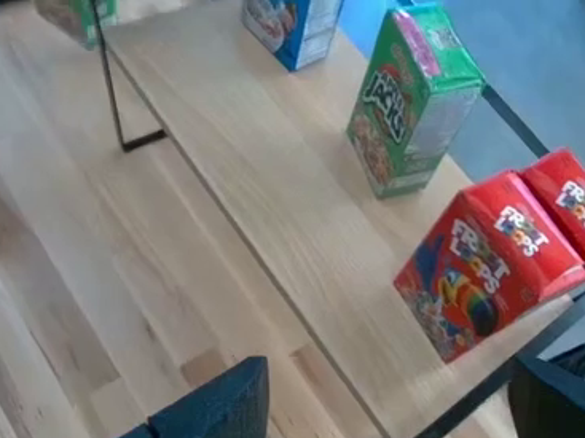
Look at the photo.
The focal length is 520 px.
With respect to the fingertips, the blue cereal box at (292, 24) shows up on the left side of the frame.
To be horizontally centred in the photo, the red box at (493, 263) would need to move left.
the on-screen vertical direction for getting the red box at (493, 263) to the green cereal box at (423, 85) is up
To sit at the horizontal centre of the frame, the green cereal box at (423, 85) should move left.
